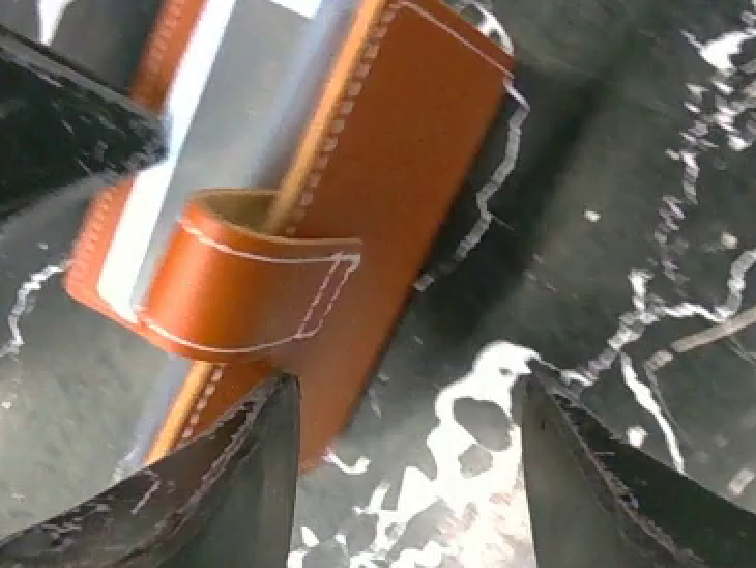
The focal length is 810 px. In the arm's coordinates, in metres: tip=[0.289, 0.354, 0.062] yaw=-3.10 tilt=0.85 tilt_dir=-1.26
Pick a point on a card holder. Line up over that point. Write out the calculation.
Card holder: pixel (286, 276)
Going straight down, the gripper lands at: (473, 363)
Gap right in the image ~ -0.020 m
Gap up in the image ~ 0.023 m
Image right, in the arm's axes = (cos(yaw), sin(yaw)) = (cos(-3.10), sin(-3.10)) = (-0.999, -0.042)
Image up, in the arm's axes = (-sin(yaw), cos(yaw)) = (0.042, -0.999)
Move = gap right * image right + gap up * image up = -0.020 * (-0.999, -0.042) + 0.023 * (0.042, -0.999) = (0.021, -0.022) m
Goal = tip + move = (0.289, 0.354) + (0.021, -0.022) = (0.310, 0.332) m
Length of the move = sqrt(0.021**2 + (-0.022)**2) = 0.030 m
Lined up already (within 0.02 m)? 0.030 >= 0.02, so no
